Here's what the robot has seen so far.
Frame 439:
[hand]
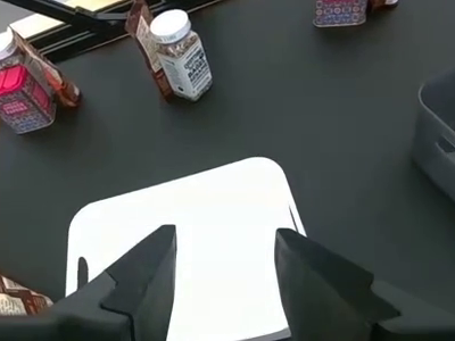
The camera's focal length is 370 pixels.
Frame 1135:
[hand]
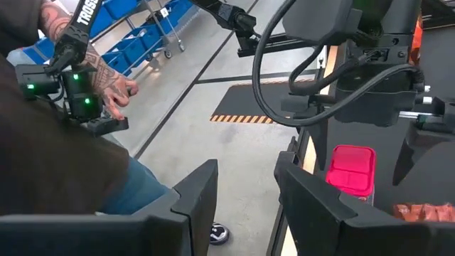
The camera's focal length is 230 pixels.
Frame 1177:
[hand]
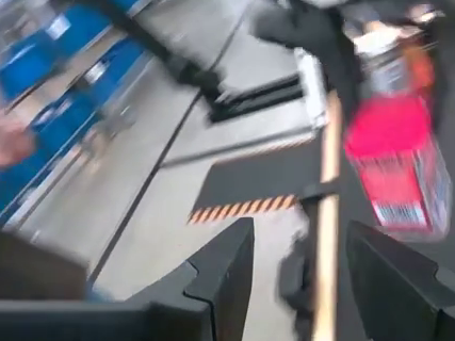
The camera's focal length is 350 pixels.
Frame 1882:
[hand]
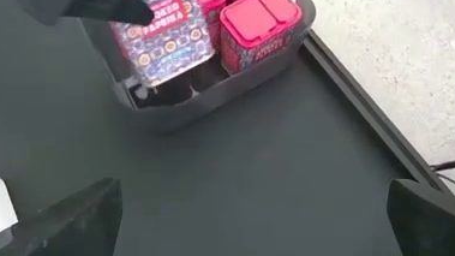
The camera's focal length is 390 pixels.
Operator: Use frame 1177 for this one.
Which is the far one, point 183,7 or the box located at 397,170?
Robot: point 183,7
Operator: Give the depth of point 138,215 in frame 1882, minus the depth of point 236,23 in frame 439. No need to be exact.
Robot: -19cm
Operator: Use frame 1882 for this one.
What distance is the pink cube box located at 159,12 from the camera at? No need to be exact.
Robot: 28cm
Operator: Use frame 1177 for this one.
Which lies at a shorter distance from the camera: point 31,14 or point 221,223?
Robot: point 221,223
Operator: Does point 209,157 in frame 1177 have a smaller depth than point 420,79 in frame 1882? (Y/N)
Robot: N
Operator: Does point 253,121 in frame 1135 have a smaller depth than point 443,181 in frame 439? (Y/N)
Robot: N
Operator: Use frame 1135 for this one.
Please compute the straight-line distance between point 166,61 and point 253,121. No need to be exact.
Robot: 223cm
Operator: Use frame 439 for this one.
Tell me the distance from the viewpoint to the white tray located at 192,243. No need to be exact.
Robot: 30cm
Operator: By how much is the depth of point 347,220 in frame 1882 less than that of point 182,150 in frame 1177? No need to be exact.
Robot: 232cm
